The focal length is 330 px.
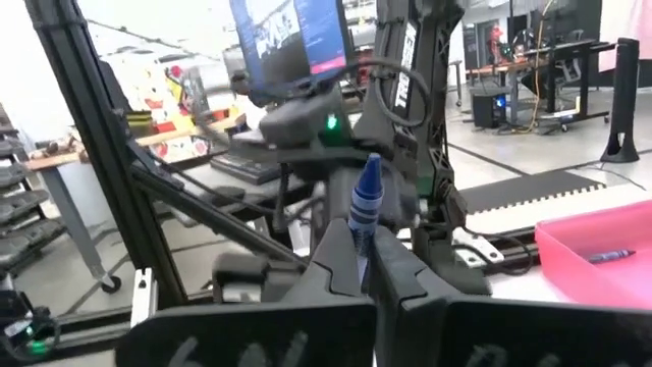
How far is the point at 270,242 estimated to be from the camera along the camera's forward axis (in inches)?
16.23

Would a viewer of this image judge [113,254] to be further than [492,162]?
No

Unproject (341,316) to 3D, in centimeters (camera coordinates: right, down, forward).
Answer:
(0.1, 1.4, 3.5)

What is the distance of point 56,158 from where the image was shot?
1.872 meters

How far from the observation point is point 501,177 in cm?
291.0

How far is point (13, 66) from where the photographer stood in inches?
98.12

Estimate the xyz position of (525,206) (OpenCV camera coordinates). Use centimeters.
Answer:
(35.0, 3.9, 58.8)

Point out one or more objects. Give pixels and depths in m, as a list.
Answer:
- blue crayon (362, 214): 0.096 m

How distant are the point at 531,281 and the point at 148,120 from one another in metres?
2.219

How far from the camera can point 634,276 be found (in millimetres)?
377

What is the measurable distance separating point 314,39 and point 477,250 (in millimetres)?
681

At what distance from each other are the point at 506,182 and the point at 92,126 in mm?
2976

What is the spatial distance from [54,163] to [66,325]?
187.7cm

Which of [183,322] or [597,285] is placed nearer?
[183,322]

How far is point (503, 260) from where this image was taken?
429 millimetres

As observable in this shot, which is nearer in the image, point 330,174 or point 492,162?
point 330,174

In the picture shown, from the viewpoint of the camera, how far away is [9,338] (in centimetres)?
43.8

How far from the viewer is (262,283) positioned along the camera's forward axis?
0.776ft
